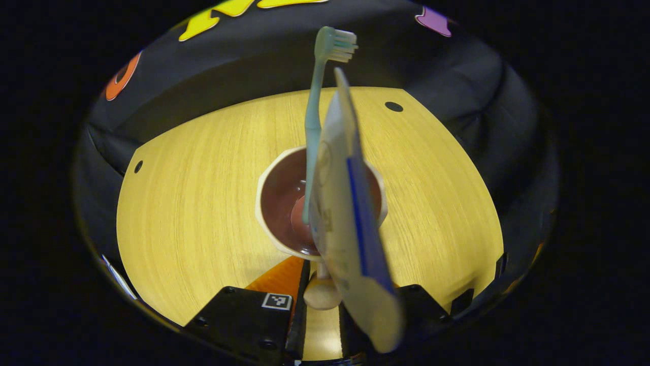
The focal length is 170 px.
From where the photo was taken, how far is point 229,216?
0.941 feet

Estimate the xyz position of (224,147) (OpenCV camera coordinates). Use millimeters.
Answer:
(-258, -116, 357)

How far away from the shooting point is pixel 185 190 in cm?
30.9

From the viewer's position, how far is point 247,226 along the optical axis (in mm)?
278

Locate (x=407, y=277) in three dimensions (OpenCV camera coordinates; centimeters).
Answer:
(15.6, 19.1, 22.6)

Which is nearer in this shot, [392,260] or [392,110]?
[392,260]

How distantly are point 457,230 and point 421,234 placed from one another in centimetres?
11.2

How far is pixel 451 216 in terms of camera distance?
0.905ft

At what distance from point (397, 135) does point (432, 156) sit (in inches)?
4.36

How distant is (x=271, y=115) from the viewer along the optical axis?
388 mm

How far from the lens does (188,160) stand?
0.337 metres

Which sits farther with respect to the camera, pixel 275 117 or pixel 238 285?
pixel 275 117

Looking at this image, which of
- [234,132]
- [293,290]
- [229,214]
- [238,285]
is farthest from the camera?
[234,132]

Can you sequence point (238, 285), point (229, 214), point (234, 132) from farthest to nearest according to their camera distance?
1. point (234, 132)
2. point (229, 214)
3. point (238, 285)

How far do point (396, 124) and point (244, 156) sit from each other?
1.342ft

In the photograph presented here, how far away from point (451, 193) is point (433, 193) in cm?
6.0

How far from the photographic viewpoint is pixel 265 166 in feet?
1.082

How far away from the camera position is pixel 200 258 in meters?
0.239

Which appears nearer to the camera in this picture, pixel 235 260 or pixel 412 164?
pixel 235 260

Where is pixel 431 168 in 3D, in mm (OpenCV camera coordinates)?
(265, -50, 331)

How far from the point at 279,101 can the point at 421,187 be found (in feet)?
1.521

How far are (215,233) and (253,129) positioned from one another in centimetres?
29.6

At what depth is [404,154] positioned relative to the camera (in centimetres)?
34.7
